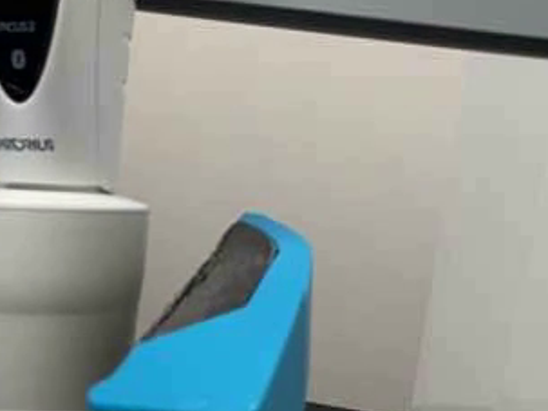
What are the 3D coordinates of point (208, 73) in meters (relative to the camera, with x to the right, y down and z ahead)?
(-0.077, -0.157, 0.937)

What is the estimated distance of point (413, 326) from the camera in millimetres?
929

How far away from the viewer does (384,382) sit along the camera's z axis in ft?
3.12

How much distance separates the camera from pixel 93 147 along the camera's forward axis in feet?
0.51

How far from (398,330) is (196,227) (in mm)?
275

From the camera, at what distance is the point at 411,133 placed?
34.96 inches

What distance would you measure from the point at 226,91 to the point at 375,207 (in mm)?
223

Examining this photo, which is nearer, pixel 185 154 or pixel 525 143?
pixel 525 143

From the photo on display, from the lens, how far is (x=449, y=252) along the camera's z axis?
0.46 m

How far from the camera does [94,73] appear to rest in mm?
157

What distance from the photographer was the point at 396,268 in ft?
3.02

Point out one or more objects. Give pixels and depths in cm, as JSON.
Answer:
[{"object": "pipette", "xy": [53, 0], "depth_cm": 15.3}]

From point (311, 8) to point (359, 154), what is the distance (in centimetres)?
73.9

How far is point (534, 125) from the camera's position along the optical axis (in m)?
0.32

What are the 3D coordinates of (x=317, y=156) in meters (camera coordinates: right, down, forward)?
(0.051, -0.058, 0.921)

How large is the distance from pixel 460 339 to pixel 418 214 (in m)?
0.50
